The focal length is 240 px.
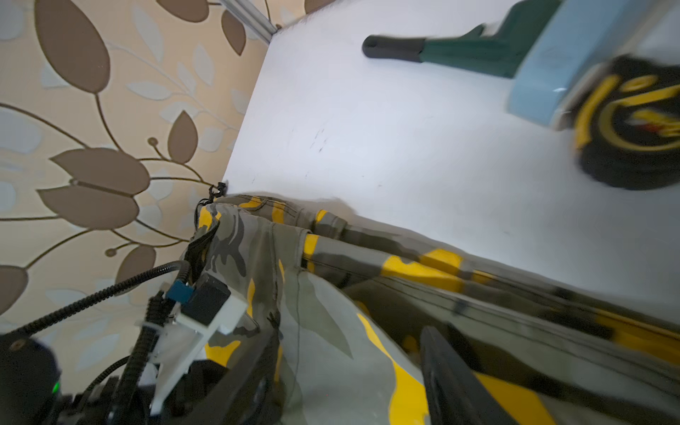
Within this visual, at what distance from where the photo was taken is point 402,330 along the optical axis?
0.189 metres

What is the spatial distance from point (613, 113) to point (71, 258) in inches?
29.97

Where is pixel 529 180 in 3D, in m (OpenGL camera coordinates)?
(0.141, 0.019, -0.183)

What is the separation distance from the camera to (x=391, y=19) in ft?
1.091

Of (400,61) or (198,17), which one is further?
(198,17)

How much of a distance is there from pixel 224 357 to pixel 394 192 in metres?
0.306

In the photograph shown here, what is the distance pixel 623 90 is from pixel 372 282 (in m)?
0.200

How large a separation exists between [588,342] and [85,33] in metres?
0.721

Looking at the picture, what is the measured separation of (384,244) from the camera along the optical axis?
228mm

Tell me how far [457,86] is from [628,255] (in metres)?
0.183

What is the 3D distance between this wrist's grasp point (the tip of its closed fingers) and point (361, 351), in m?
0.124

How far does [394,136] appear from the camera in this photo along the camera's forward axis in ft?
0.903

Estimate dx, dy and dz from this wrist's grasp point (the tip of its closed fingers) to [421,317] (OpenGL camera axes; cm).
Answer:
(5.8, -2.8, -8.5)

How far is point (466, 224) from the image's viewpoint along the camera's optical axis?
0.203 metres

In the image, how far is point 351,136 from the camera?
319 mm

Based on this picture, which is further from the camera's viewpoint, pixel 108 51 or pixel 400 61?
pixel 108 51

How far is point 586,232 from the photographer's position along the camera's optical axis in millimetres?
157

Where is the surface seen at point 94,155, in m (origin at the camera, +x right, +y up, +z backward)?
(-0.468, 0.089, -0.442)

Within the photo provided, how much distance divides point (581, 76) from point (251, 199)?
426mm

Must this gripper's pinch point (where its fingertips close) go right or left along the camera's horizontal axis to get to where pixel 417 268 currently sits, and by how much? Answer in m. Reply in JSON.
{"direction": "right", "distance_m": 0.059}

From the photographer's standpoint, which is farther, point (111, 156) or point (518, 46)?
point (111, 156)

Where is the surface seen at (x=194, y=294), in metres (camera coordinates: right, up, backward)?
(-0.125, -0.068, -0.196)

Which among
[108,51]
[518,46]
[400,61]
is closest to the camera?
[518,46]

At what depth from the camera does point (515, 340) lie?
0.469 ft

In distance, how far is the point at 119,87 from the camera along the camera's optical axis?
0.446 meters

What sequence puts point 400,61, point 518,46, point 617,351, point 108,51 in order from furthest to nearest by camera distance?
point 108,51 > point 400,61 > point 518,46 > point 617,351

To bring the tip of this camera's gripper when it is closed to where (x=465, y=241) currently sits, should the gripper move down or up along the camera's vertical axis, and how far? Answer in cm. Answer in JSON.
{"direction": "up", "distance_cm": 2.3}
